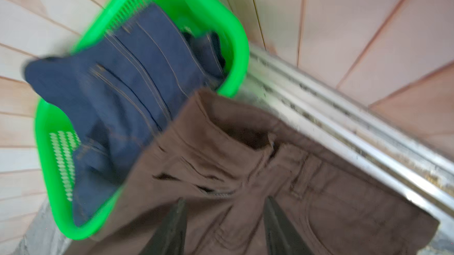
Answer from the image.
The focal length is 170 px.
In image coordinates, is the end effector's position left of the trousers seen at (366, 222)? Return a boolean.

true

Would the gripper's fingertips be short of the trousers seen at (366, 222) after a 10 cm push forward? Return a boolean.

false

